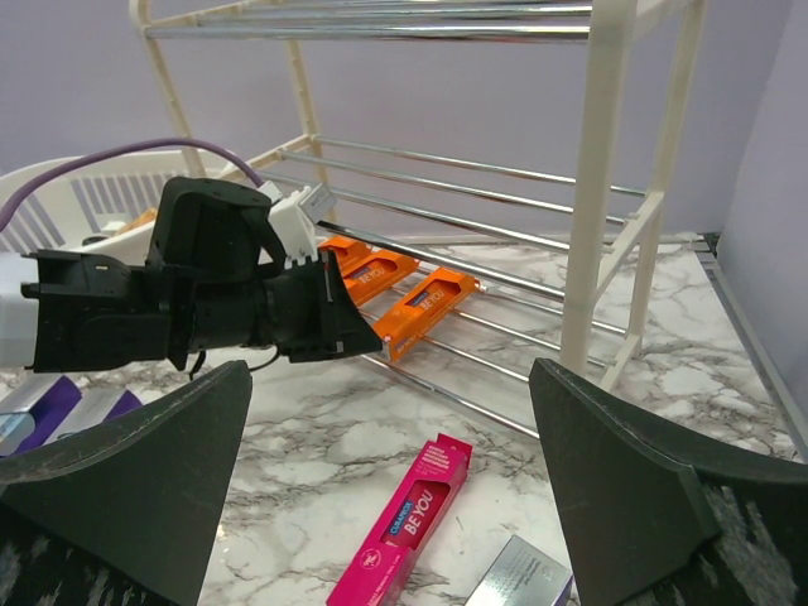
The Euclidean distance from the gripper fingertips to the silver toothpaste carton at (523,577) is 270 millimetres.
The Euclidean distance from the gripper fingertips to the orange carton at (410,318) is 390 millimetres.
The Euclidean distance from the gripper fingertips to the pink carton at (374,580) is 271 millimetres.
